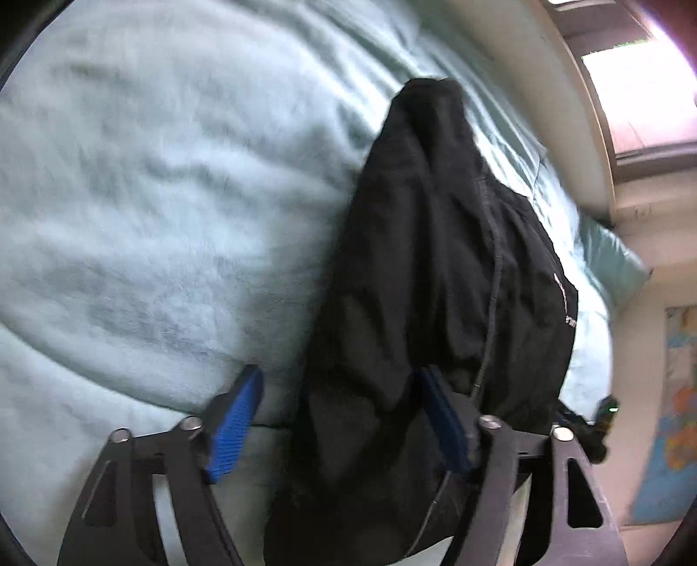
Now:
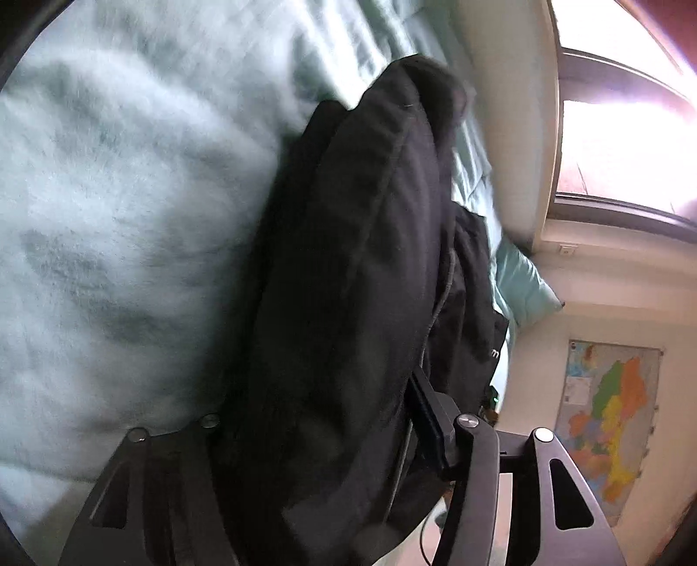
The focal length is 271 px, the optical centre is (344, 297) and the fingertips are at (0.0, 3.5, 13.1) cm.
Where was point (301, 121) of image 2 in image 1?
[361, 163]
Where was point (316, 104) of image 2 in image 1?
[369, 148]
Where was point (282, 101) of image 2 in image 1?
[345, 154]
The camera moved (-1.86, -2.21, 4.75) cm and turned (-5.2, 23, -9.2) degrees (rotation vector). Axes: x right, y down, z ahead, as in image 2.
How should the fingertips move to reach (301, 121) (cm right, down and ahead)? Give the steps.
Match in image 1: (361, 163)
Lens distortion: too large to triangulate
Depth ≈ 12.9 cm
Right of the camera ≈ -2.4 cm
Down from the camera ≈ -10.0 cm
Offset = (right, down, depth) - fingertips = (-2.4, -10.0, 12.9) - (0.0, 3.5, 13.1) = (-2.4, -13.5, -0.2) cm
Is that point where the fingertips would close? no
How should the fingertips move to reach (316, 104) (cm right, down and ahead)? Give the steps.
Match in image 1: (369, 148)
Lens distortion: too large to triangulate
Depth ≈ 13.2 cm
Right of the camera ≈ -1.7 cm
Down from the camera ≈ -11.7 cm
Offset = (right, down, depth) - fingertips = (-1.7, -11.7, 13.2) - (0.0, 3.5, 13.1) = (-1.7, -15.2, 0.1) cm
Is that point where the fingertips would close? no
